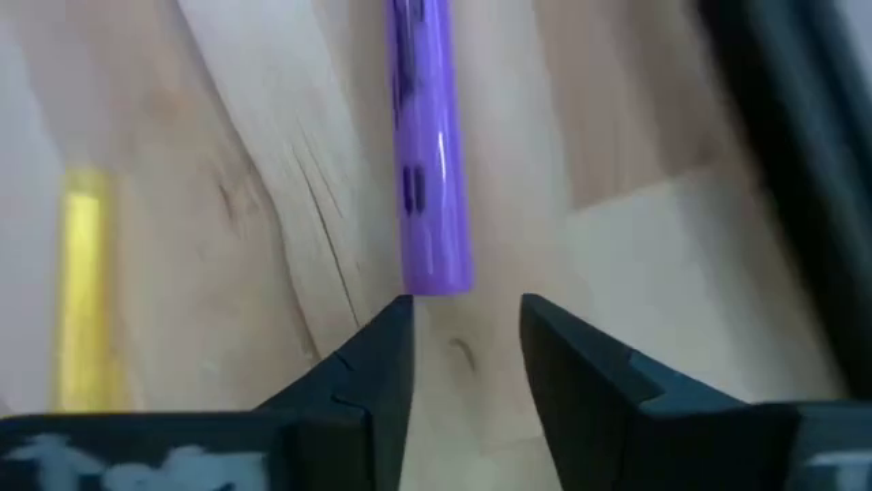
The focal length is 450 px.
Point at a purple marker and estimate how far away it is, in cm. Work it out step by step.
Position in the image: (431, 182)
Opposite edges: (396, 149), (460, 144)
Span in pixels = sqrt((460 - 396)^2 + (149 - 144)^2) = 64 px
Actual span: about 1.6 cm
Depth = focal length * actual span / span in pixels = 450 * 1.6 / 64 = 11.2 cm
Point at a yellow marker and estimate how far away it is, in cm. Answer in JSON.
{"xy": [89, 393], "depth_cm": 12.1}
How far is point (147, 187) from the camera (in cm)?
12.8
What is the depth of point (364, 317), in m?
0.124
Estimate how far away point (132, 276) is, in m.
0.128
